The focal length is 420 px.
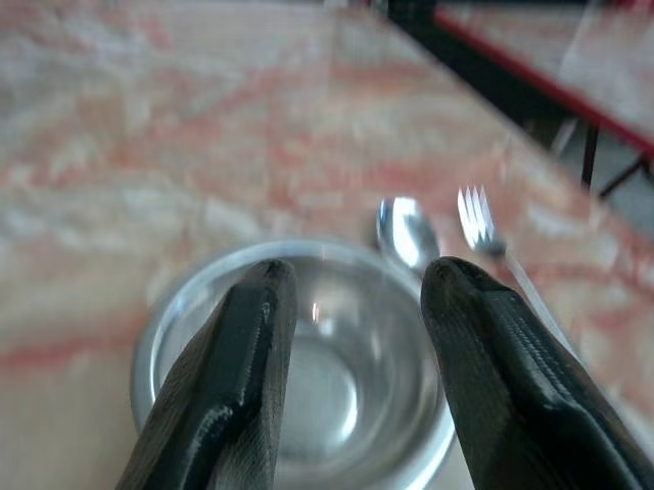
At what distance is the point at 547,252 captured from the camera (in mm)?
280

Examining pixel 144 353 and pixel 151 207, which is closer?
pixel 144 353

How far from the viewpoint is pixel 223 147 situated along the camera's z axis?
345 millimetres

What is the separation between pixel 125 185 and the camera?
294 mm

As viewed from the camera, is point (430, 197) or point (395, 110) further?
point (395, 110)

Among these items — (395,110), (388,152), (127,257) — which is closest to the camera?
(127,257)

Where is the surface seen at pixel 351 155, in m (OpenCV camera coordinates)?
(0.017, -0.078, 0.352)

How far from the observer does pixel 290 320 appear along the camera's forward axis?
0.091 metres

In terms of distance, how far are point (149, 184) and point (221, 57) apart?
27.4 cm

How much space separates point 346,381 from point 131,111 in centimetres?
32.8

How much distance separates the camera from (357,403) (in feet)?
0.588

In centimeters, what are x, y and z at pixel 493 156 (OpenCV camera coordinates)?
(14.6, -8.2, 37.5)

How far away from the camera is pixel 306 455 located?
0.539ft

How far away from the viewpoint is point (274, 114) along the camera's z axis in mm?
399

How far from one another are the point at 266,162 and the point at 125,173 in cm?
10.5

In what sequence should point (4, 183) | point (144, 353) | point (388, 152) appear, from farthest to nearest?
point (388, 152)
point (4, 183)
point (144, 353)

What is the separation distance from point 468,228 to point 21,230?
11.28 inches

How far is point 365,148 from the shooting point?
0.364 metres

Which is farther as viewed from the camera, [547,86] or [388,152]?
[547,86]

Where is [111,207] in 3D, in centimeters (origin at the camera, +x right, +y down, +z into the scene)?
(-14.6, -2.6, 27.5)

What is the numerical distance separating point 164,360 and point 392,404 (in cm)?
9.3

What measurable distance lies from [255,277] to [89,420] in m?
0.140

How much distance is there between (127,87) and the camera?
0.417 metres
